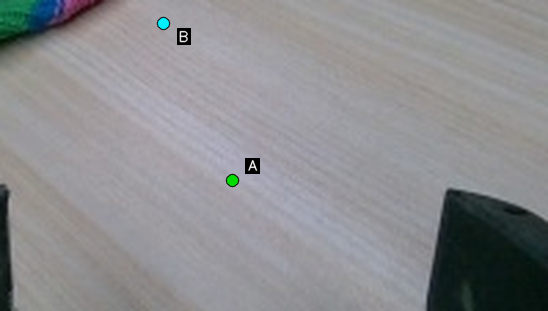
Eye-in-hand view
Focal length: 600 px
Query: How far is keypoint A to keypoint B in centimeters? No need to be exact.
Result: 6cm
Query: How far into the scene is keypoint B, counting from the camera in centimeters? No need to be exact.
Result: 18cm
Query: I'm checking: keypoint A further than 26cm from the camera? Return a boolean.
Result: false
